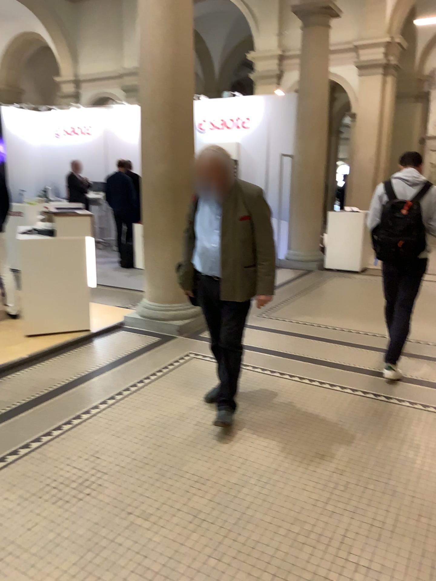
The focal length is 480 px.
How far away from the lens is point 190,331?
4746 mm

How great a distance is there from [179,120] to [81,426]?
2.97 m

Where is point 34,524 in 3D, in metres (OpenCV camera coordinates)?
(-0.82, 1.04, 2.13)

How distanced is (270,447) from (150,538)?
936 mm

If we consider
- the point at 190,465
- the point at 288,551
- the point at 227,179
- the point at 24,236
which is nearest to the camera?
the point at 288,551

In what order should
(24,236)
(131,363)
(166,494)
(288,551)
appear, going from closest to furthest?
(288,551), (166,494), (131,363), (24,236)

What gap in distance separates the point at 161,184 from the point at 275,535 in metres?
3.37

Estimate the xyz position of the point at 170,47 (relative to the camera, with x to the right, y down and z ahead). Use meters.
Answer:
(-0.44, -2.20, 4.40)

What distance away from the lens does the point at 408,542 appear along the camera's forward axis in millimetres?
2059

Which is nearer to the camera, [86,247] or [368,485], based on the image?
[368,485]

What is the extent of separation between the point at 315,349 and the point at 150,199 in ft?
6.97

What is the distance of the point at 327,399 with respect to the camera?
3402 millimetres

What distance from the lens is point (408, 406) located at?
330cm

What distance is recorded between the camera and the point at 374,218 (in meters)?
3.81

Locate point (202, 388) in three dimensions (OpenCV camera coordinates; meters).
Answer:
(-0.12, 0.73, 3.55)

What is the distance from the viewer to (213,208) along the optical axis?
2898 mm

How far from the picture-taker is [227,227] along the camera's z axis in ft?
9.36

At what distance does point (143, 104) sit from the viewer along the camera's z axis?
450cm

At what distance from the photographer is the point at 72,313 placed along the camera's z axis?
15.3ft

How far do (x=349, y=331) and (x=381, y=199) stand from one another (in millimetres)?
1527

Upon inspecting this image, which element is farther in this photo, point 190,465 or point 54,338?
point 54,338

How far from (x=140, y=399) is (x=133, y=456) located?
2.32 ft
